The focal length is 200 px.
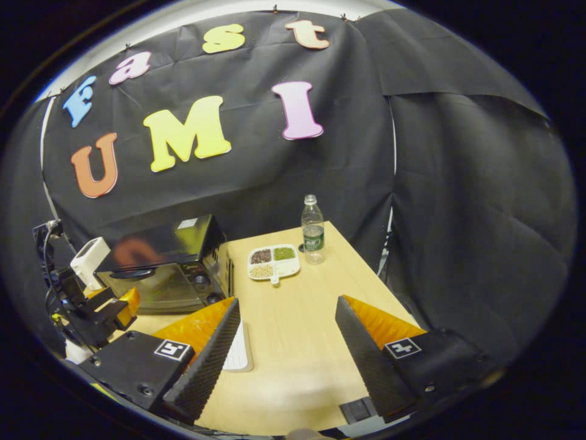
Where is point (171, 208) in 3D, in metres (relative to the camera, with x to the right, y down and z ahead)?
(-0.501, -0.059, 0.700)

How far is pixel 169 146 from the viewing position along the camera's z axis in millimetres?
621

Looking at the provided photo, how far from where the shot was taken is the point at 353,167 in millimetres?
765

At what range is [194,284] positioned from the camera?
0.350 m

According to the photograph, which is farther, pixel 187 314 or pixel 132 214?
pixel 132 214

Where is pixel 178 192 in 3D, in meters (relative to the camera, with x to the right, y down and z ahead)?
(-0.457, -0.130, 0.688)

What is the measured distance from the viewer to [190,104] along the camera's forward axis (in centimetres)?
56.2

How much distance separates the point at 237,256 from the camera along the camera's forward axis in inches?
25.14

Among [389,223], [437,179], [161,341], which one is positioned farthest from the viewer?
[389,223]

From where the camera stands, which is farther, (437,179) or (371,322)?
(437,179)

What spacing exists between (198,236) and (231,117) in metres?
0.525

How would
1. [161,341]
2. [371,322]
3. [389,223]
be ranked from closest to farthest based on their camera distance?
[161,341], [371,322], [389,223]

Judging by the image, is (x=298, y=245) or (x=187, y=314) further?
(x=298, y=245)

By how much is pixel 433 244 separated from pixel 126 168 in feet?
4.266

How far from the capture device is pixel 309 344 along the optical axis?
0.320 m

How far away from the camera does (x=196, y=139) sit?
2.064ft

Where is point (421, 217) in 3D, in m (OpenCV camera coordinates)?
(0.527, -0.013, 0.680)

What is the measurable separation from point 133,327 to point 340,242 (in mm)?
731

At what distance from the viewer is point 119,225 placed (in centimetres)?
60.2

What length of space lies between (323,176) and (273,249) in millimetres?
380

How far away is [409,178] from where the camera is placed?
2.305 ft

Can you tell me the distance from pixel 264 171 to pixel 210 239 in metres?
0.396

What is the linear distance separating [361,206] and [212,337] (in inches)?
33.49
